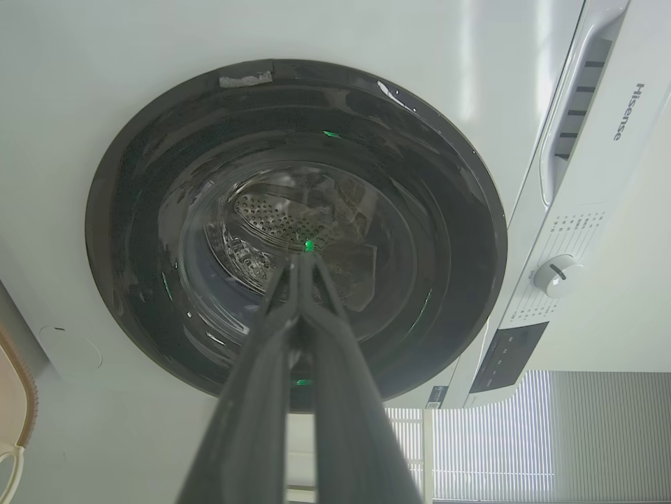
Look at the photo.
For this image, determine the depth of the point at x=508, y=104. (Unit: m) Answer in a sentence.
The point at x=508, y=104 appears at a camera distance of 0.357 m.
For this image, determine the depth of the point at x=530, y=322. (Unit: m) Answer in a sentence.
The point at x=530, y=322 appears at a camera distance of 0.561 m.
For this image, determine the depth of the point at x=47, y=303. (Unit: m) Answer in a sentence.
The point at x=47, y=303 appears at a camera distance of 0.490 m.
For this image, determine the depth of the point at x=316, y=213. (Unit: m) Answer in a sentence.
The point at x=316, y=213 appears at a camera distance of 0.456 m.
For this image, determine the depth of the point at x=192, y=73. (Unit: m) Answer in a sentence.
The point at x=192, y=73 appears at a camera distance of 0.326 m.
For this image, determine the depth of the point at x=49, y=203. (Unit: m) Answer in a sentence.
The point at x=49, y=203 appears at a camera distance of 0.404 m.
